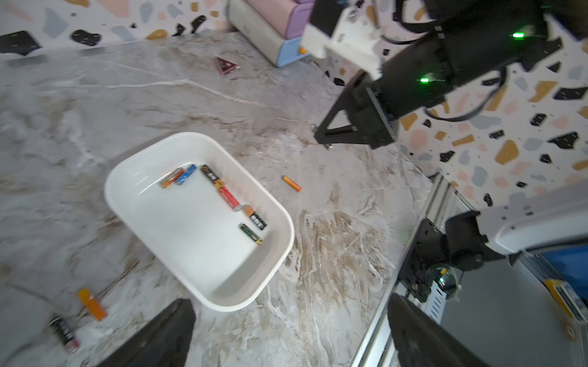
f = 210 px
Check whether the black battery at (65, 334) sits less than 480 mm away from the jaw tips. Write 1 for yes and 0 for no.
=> 1
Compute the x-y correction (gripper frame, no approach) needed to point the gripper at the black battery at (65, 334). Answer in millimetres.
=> 252 mm left, 148 mm down
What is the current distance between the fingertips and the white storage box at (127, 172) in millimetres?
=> 301 mm
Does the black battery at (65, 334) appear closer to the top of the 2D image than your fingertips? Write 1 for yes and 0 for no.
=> 0
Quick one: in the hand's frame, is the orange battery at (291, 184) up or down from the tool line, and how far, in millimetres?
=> 96 mm down
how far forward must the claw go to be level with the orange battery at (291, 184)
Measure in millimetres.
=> 329 mm
